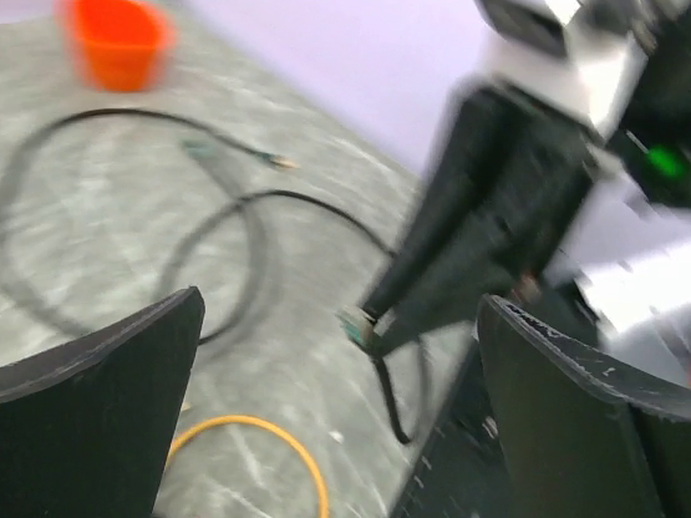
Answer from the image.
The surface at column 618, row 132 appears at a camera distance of 25.4 cm.
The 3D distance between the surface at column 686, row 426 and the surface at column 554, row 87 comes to 17.4 cm.
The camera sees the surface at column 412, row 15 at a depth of 66.1 cm.
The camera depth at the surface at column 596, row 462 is 7.3 cm.
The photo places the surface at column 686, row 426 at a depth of 5.3 cm.
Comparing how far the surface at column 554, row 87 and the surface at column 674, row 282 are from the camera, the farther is the surface at column 674, row 282.
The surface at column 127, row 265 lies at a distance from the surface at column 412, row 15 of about 49.5 cm.
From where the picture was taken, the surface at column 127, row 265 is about 47.6 cm away.
